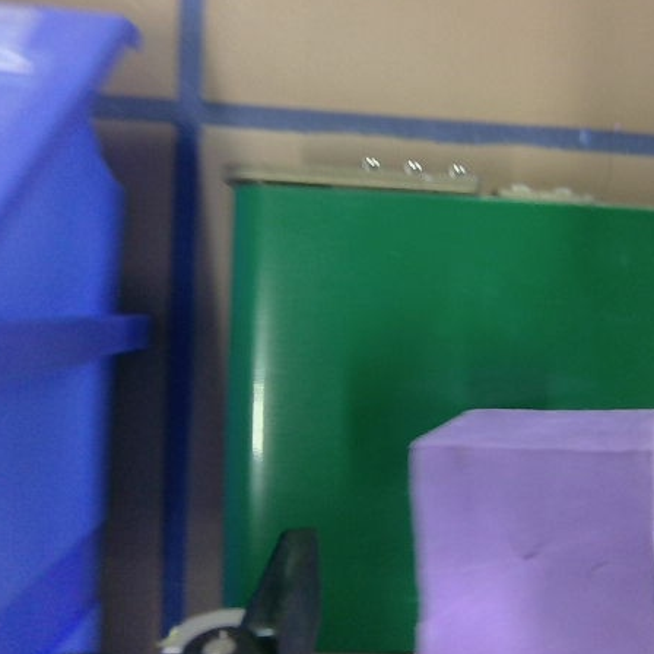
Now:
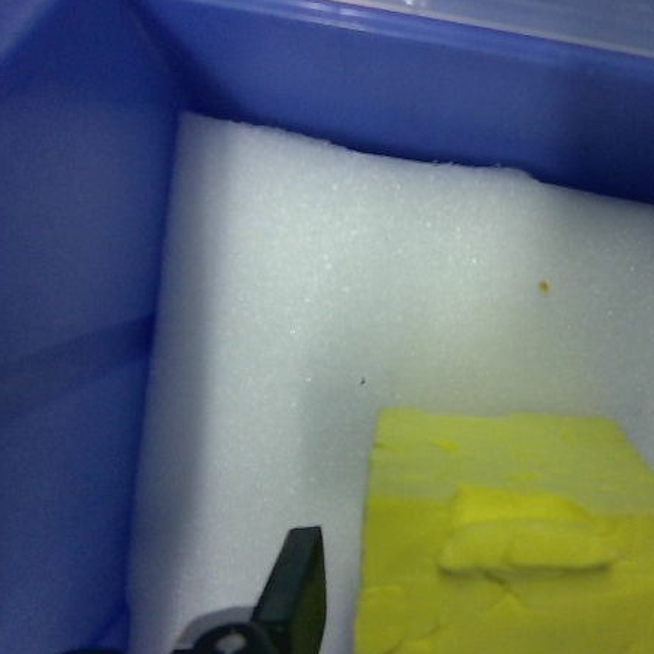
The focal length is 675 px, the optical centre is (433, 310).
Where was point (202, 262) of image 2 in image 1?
out of view
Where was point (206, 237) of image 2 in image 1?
out of view
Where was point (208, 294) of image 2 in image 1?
out of view
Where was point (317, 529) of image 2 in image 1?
on the gripper
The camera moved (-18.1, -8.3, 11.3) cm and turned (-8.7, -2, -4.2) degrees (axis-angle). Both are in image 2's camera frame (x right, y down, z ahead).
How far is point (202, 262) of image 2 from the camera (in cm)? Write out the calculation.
Same point in image 1: out of view, so can't triangulate
Depth ≈ 17.9 cm
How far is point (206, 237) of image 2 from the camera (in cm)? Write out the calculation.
Same point in image 1: out of view, so can't triangulate
Depth ≈ 17.8 cm
